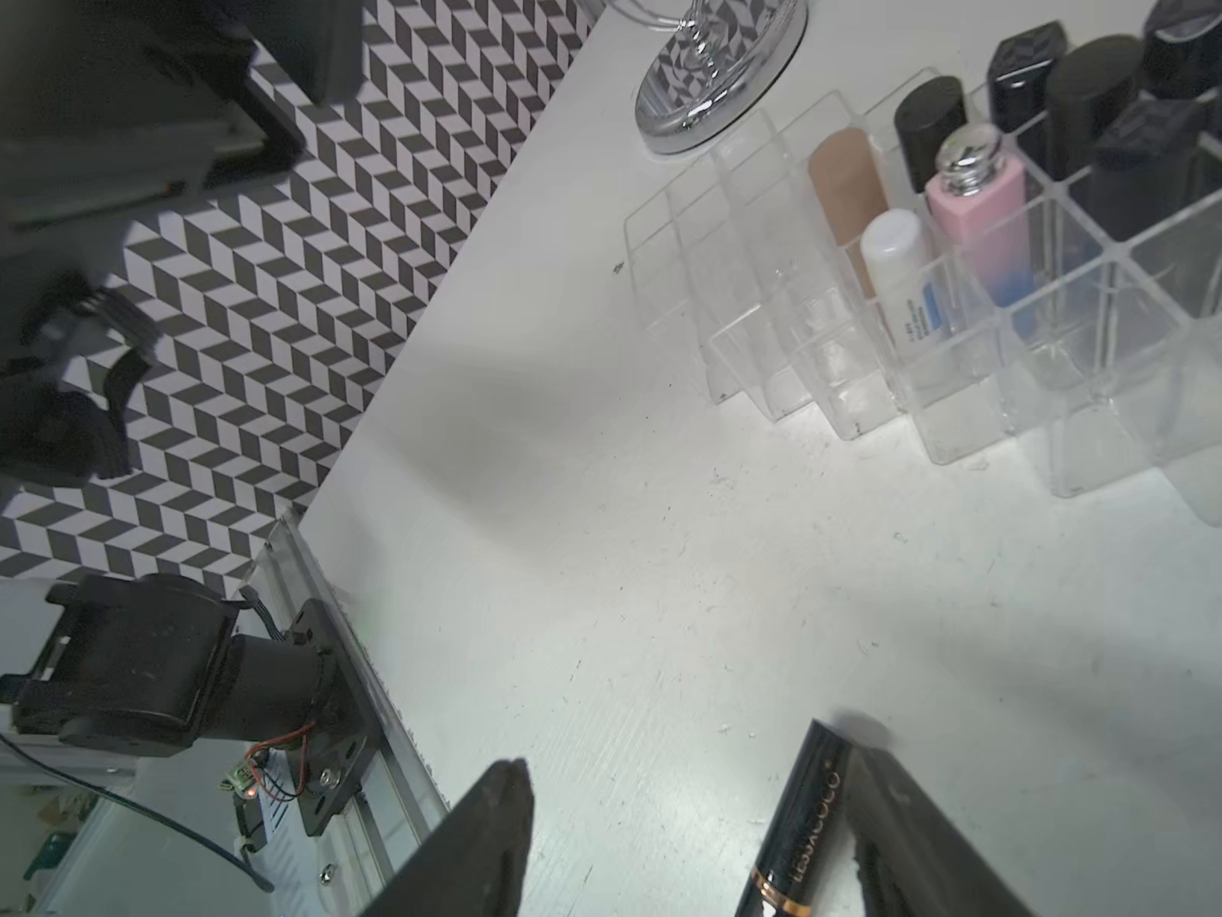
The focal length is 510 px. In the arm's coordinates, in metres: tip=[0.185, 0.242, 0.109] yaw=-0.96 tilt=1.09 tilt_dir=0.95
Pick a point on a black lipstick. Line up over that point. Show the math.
Black lipstick: at (798, 826)
Where the gripper would land: (835, 788)
Error right in the picture ≈ -0.013 m
Error up in the picture ≈ -0.009 m
Picture right, in the arm's axes = (cos(yaw), sin(yaw)) = (cos(-0.96), sin(-0.96)) = (0.574, -0.819)
Picture up, in the arm's axes = (-sin(yaw), cos(yaw)) = (0.819, 0.574)
Move = error right × picture right + error up × picture up = -0.013 × (0.574, -0.819) + (-0.009) × (0.819, 0.574) = (-0.015, 0.005) m
Goal = tip + move = (0.185, 0.242) + (-0.015, 0.005) = (0.170, 0.247) m
Length of the move = √((-0.015)² + 0.005²) = 0.016 m
Lined up already (within 0.02 m)? 0.016 < 0.02, so yes
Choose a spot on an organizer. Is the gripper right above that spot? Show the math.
Organizer: at (948, 413)
Where the gripper would land: (835, 788)
Error right in the picture ≈ 0.061 m
Error up in the picture ≈ 0.116 m
Picture right, in the arm's axes = (cos(yaw), sin(yaw)) = (cos(-0.96), sin(-0.96)) = (0.574, -0.819)
Picture up, in the arm's axes = (-sin(yaw), cos(yaw)) = (0.819, 0.574)
Move = error right × picture right + error up × picture up = 0.061 × (0.574, -0.819) + 0.116 × (0.819, 0.574) = (0.130, 0.017) m
Goal = tip + move = (0.185, 0.242) + (0.130, 0.017) = (0.315, 0.259) m
Length of the move = √(0.130² + 0.017²) = 0.131 m
Lined up (within 0.02 m)? 0.131 ≥ 0.02, so no
